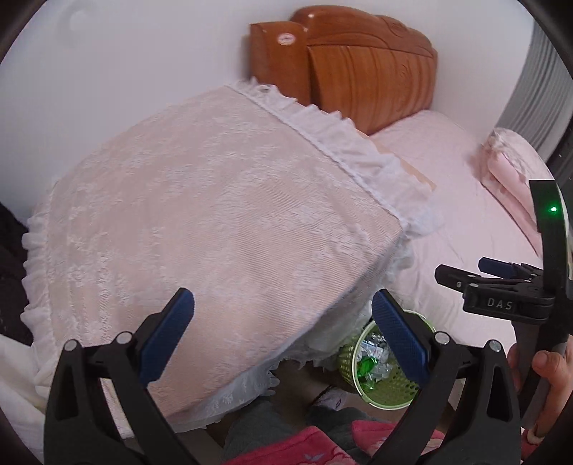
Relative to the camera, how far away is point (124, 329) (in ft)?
0.637

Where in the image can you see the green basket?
[390, 389]

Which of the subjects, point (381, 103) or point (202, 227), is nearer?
point (202, 227)

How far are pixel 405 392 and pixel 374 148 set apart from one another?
2.016 ft

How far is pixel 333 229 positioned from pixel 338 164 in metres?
0.122

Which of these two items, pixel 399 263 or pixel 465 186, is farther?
pixel 465 186

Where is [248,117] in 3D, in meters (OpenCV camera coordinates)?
(-0.070, -0.239, 0.409)

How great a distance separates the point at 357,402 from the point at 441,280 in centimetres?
95.7

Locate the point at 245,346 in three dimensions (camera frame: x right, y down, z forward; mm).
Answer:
(-36, 111, 196)

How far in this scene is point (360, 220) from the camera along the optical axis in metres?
0.271

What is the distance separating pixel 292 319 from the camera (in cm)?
21.0

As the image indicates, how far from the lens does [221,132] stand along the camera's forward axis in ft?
1.251

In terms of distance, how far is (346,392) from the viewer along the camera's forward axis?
77.5 centimetres

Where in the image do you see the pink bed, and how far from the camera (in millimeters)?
(462, 200), 731 millimeters

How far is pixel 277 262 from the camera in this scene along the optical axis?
24.4 cm

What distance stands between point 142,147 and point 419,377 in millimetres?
520

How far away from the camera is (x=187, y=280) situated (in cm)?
23.1

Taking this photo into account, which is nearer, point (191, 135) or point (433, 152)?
point (191, 135)

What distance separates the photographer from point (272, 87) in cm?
45.6
